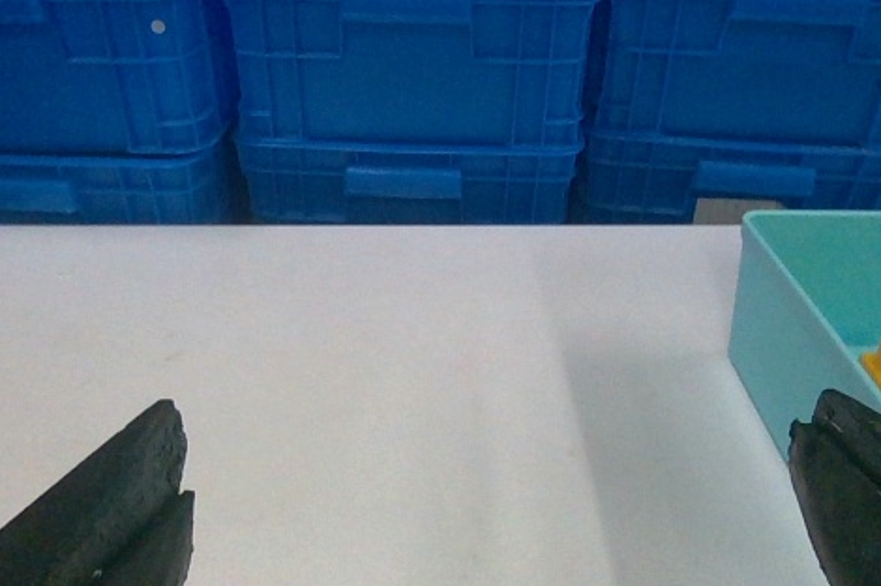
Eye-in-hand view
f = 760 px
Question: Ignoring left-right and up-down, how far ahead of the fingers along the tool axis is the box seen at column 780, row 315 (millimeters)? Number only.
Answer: 256

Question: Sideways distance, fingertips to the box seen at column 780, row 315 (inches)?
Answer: right by 7.1

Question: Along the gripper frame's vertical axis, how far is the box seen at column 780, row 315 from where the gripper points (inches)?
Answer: down by 6.9

